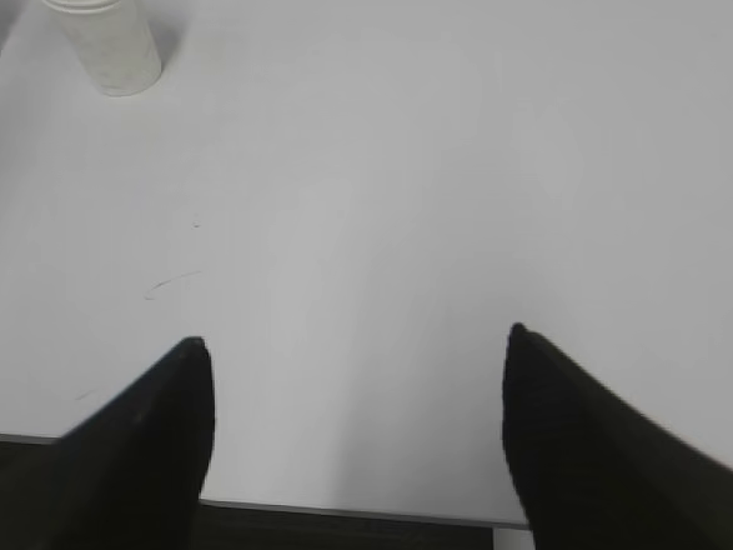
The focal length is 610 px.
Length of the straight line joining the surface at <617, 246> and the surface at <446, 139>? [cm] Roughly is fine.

around 14 centimetres

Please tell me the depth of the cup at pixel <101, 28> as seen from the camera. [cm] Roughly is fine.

around 40 centimetres

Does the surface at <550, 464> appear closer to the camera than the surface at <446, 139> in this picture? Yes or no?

yes

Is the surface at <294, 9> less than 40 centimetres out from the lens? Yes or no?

no

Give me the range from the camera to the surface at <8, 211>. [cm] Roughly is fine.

around 41 centimetres

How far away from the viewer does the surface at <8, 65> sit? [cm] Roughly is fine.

around 48 centimetres

